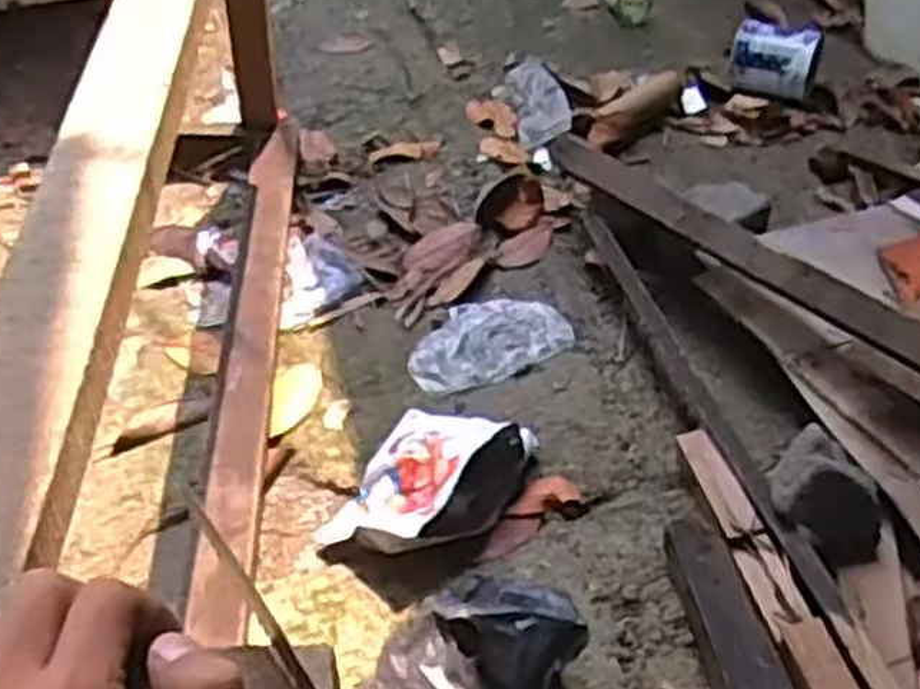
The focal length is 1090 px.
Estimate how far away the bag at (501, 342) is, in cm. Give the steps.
Edges: (406, 364), (571, 323)
Physical size ≈ 21.8 cm
Apparent size = sqrt((571 - 406)^2 + (364 - 323)^2) = 170 px
Depth = focal length * physical size / apparent size = 1090 * 21.8 / 170 = 139.8 cm
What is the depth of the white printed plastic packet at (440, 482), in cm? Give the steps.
Edges: (319, 550), (536, 437)
Physical size ≈ 26.4 cm
Apparent size = sqrt((536 - 319)^2 + (550 - 437)^2) = 245 px
Depth = focal length * physical size / apparent size = 1090 * 26.4 / 245 = 117.5 cm
